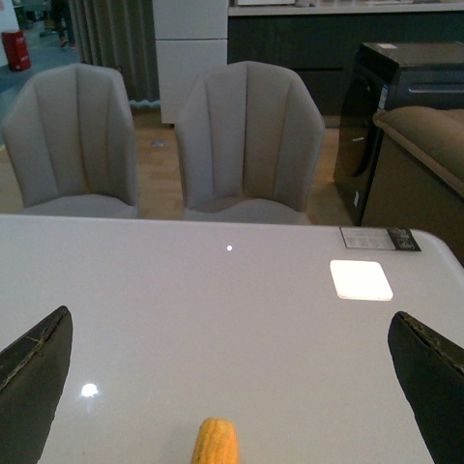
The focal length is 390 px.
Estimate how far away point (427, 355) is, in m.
0.085
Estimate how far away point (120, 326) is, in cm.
56.2
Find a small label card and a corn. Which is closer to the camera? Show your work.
Small label card: at (398, 239), depth ≈ 74.6 cm
Corn: at (216, 447), depth ≈ 35.3 cm
Compare the depths: 35.3 < 74.6
Closer: corn
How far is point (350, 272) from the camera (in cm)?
66.4
